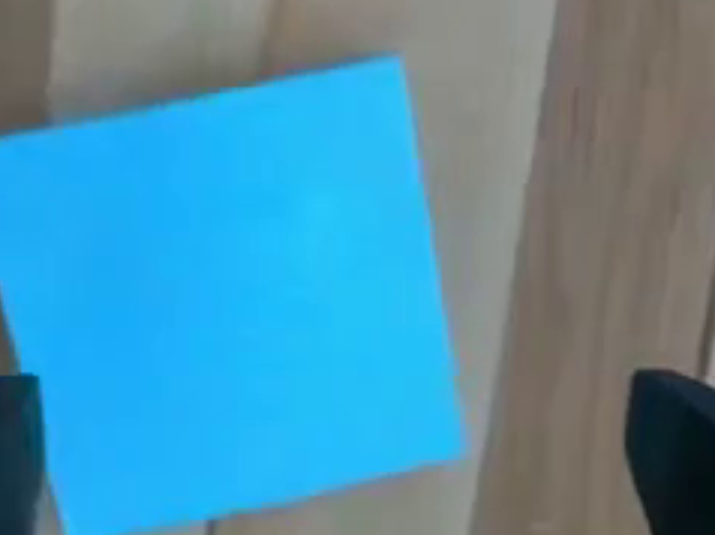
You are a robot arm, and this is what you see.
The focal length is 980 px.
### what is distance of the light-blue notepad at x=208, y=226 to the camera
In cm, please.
16.8 cm

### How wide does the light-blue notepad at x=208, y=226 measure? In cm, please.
7.5 cm

